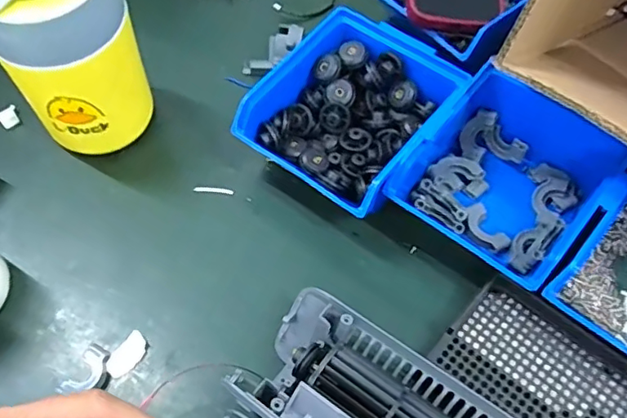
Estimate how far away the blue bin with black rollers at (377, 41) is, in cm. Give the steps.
Edges: (238, 104), (383, 202)
Actual size ≈ 13.1 cm
Size in pixels = √((383 − 238)² + (202 − 104)²) = 175 px
Focal length ≈ 540 px
Depth = focal length × actual size / size in pixels = 540 × 13.1 / 175 = 40.4 cm
